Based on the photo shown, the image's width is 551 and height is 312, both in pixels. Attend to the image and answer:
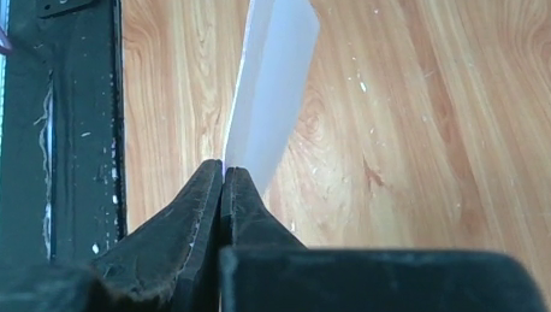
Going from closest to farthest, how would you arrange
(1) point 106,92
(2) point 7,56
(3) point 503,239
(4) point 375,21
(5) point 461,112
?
(3) point 503,239, (5) point 461,112, (4) point 375,21, (1) point 106,92, (2) point 7,56

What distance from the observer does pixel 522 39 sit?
15.87 inches

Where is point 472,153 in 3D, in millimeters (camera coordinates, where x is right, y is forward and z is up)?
(143, 387, 3)

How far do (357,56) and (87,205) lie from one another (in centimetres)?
26.3

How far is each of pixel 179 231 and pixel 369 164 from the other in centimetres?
31.7

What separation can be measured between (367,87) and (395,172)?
7.3cm

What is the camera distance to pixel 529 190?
1.217 ft

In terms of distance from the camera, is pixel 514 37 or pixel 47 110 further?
pixel 47 110

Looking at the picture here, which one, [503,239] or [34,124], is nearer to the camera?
[503,239]

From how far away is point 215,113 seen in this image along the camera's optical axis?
0.44m

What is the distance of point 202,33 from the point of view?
1.535 ft

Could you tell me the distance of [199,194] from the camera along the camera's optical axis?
11.8 centimetres

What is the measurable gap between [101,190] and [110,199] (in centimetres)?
1.2

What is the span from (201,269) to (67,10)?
19.63 inches

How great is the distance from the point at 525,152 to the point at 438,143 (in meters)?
0.06

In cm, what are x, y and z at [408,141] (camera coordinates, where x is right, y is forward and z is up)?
(10.0, 39.8, 1.2)

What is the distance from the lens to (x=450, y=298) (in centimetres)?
3.4

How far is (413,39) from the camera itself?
0.42m

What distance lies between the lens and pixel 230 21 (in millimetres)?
465

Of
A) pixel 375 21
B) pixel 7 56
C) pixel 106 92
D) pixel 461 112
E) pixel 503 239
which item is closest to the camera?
pixel 503 239

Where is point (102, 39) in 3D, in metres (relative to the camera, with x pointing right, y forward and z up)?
(-0.169, 0.488, 0.114)

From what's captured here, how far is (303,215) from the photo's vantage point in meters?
0.40
